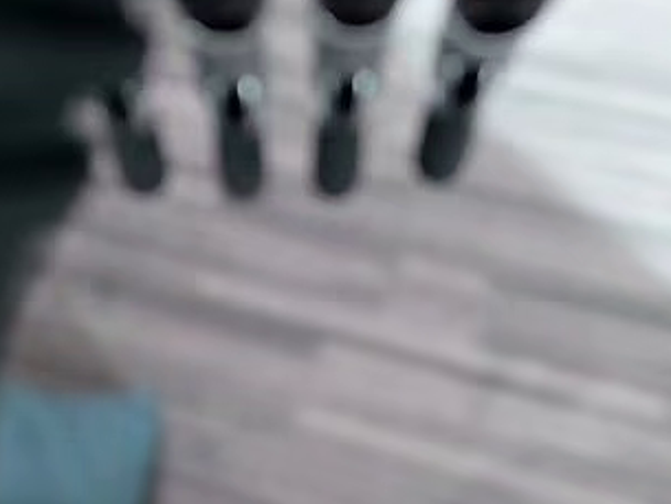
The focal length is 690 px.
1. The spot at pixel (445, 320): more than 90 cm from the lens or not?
No.
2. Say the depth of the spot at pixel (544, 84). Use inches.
27.4 in.
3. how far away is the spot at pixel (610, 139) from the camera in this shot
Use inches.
26.5 in.
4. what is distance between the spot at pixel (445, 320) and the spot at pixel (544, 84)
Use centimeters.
25.9 cm.
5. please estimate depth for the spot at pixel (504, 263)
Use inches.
24.8 in.
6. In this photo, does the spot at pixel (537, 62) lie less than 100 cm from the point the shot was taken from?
Yes.
